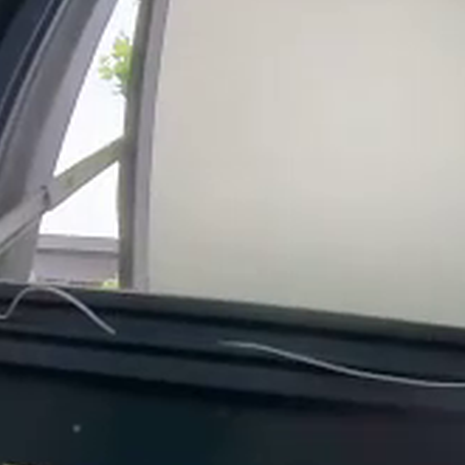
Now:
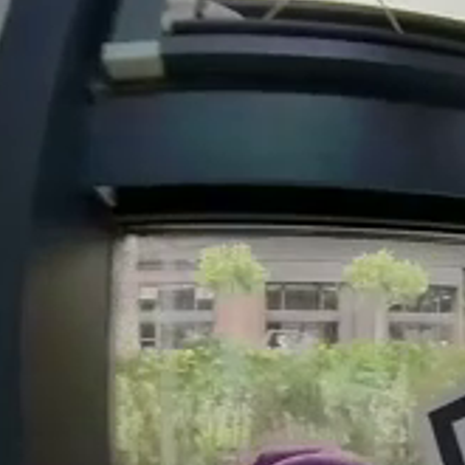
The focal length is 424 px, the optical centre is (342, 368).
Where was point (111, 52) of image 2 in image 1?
out of view
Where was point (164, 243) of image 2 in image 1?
hidden
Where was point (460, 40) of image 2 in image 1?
[186, 330]
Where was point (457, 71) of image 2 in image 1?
[161, 380]
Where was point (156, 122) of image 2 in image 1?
out of view
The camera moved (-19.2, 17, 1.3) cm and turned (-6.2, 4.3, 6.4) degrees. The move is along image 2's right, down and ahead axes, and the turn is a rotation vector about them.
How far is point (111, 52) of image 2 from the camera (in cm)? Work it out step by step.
In image 1: out of view, so can't triangulate
Depth ≈ 18.4 cm
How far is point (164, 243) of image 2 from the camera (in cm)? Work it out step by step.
In image 1: hidden, so can't triangulate
Depth ≈ 29.6 cm
